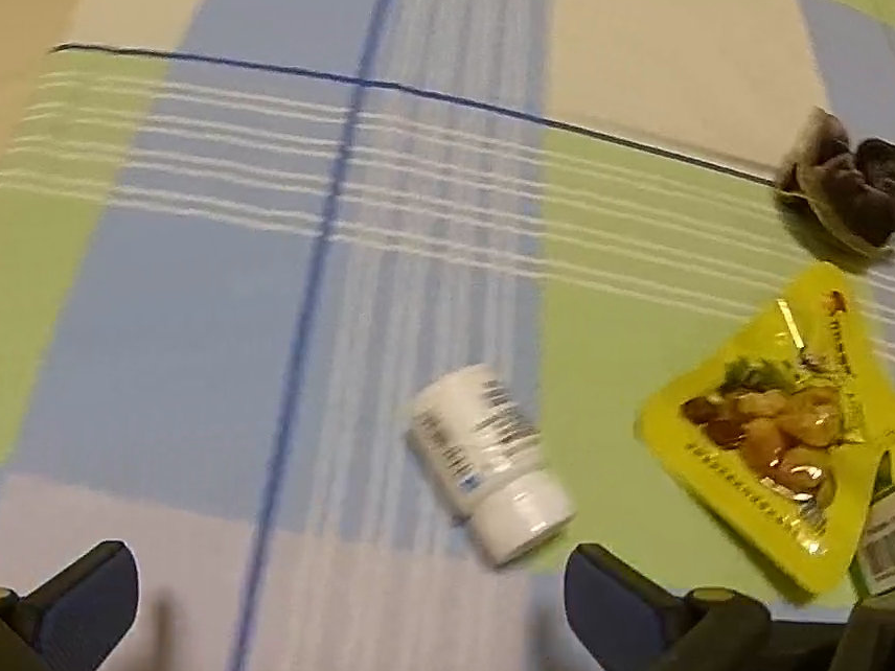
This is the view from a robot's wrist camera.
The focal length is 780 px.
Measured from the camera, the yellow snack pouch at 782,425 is 8.3 in away.
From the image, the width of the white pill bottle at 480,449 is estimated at 1.1 in.
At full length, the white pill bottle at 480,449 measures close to 1.9 in.
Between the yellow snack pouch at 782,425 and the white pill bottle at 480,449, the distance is 3.9 in.
